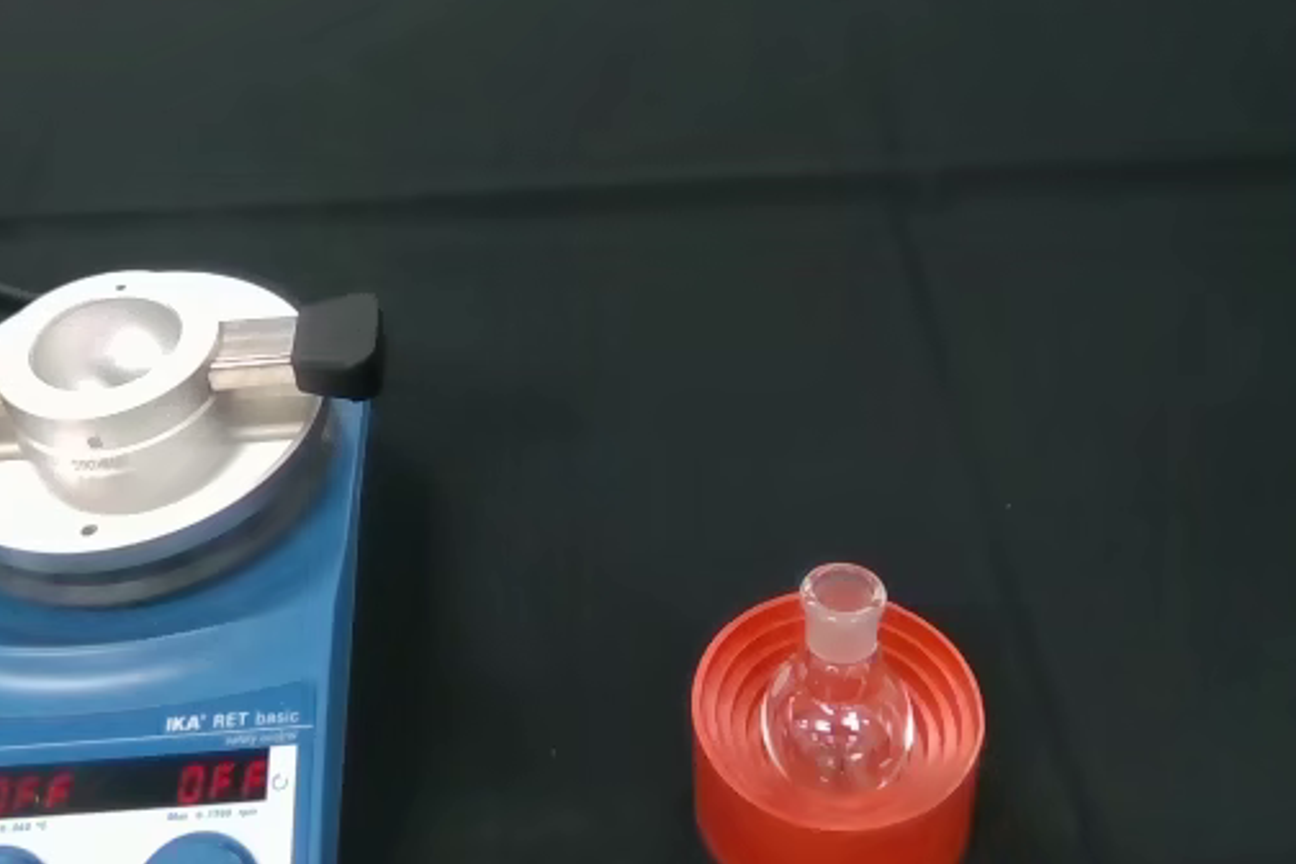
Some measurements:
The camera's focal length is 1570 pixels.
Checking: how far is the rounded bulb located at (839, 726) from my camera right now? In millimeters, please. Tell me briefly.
506 mm from the camera.
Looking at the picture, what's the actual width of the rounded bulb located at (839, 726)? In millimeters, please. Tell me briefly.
42 mm wide.
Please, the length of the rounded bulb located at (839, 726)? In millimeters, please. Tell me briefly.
74 mm, roughly.
